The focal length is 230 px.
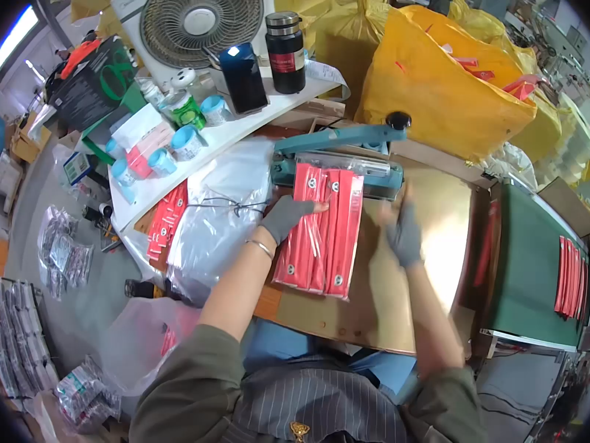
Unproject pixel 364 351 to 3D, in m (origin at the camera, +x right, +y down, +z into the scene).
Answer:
(0.184, 0.347, 0.509)

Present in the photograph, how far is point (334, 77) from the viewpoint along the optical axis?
1.665 feet

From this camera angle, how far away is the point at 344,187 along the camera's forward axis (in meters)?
0.409

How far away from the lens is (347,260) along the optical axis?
40.7 centimetres

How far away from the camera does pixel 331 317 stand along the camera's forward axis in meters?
0.458

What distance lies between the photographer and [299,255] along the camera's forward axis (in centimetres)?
42.0

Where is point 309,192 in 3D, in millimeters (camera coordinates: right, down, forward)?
(28, -56, 427)

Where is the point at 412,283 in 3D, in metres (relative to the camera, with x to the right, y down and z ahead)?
(0.197, 0.104, 0.334)

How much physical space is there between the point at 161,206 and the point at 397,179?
57.5cm

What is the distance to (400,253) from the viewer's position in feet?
1.160

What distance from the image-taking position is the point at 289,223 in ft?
1.357

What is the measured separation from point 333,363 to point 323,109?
0.618m

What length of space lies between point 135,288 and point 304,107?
33.73 inches

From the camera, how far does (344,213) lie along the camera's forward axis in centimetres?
40.5

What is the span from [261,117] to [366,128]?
26.0 cm

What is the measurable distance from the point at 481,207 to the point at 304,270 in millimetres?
543

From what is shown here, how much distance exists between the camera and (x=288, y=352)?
18.71 inches

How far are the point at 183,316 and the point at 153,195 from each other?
31.2cm
